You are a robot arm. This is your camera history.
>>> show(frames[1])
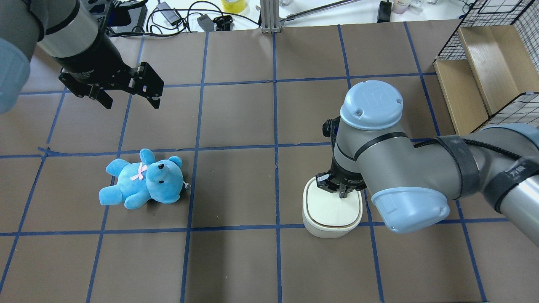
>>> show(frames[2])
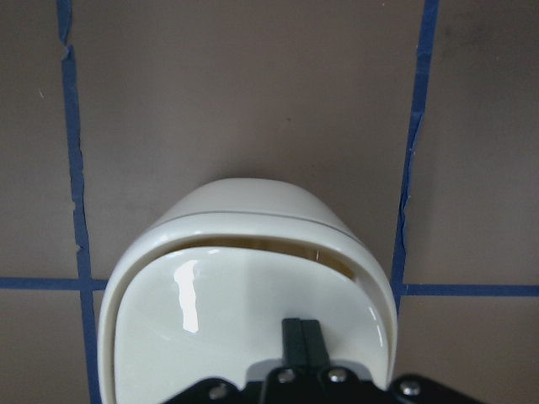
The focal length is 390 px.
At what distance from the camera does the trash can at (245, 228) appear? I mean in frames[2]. 15.5cm
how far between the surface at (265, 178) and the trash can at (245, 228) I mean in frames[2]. 13.5cm
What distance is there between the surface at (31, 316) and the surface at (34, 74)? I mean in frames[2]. 18.8cm
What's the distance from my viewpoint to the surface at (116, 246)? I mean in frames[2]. 29.8cm
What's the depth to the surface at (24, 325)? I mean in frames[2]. 31.2cm
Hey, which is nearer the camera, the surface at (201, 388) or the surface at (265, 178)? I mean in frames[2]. the surface at (201, 388)
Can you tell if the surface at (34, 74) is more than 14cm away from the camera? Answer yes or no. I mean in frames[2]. yes
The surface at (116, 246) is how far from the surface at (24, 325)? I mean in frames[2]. 10.5cm
